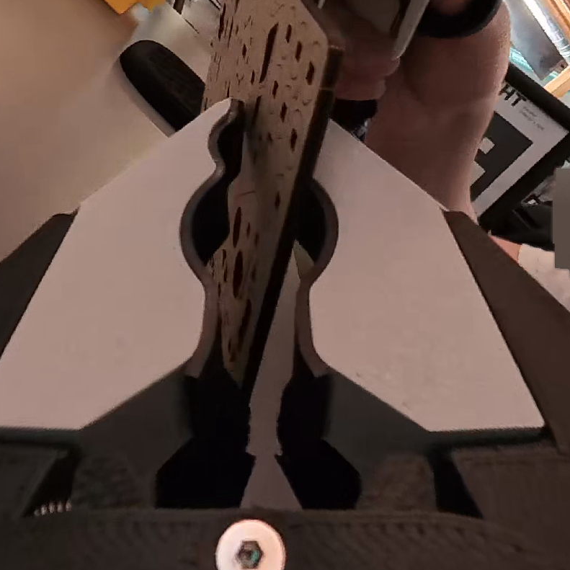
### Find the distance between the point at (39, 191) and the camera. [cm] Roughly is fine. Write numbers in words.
Twenty-six centimetres

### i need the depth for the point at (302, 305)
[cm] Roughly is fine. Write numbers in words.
Eight centimetres

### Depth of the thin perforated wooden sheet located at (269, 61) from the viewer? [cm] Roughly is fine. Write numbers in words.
Twelve centimetres

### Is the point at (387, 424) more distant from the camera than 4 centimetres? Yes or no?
Yes

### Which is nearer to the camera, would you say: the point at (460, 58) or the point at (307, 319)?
The point at (307, 319)

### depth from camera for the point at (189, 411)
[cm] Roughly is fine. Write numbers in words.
Eight centimetres

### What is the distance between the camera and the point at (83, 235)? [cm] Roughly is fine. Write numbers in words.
Nine centimetres

